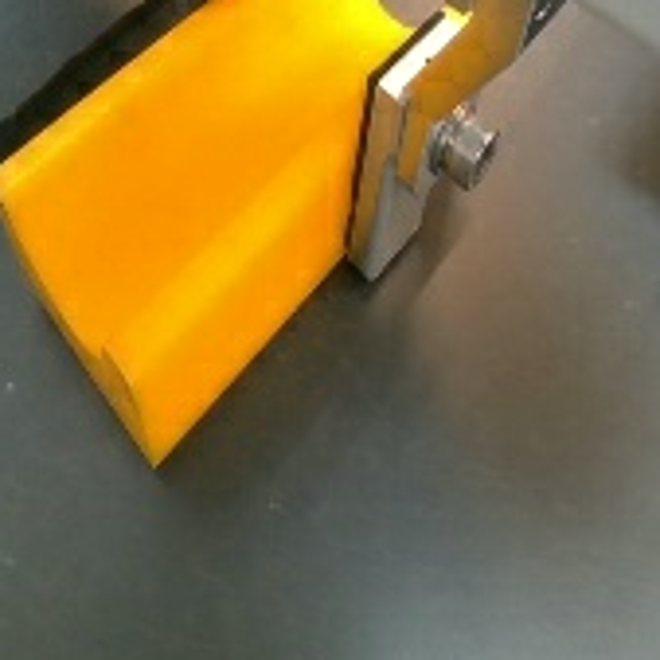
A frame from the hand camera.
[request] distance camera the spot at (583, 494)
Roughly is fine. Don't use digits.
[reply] Twelve centimetres.
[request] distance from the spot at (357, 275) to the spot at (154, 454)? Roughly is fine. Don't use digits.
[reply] Six centimetres.
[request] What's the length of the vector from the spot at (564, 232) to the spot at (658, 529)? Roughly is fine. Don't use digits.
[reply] Five centimetres.
